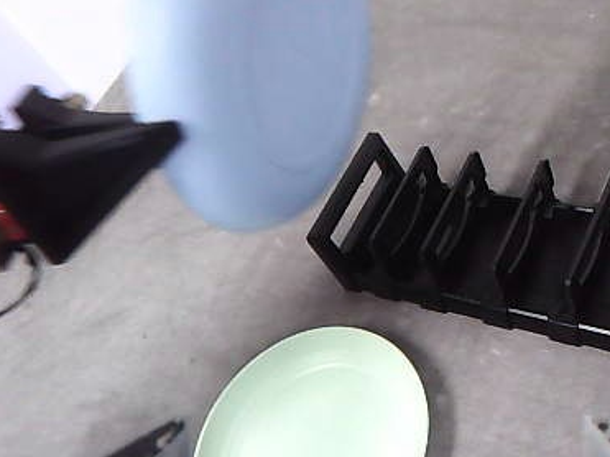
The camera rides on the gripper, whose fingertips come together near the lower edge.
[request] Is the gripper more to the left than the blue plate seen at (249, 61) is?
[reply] No.
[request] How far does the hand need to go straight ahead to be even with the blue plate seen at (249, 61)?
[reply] That'd be 0.280 m.
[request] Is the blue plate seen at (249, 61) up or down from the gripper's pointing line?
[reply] Shift up.
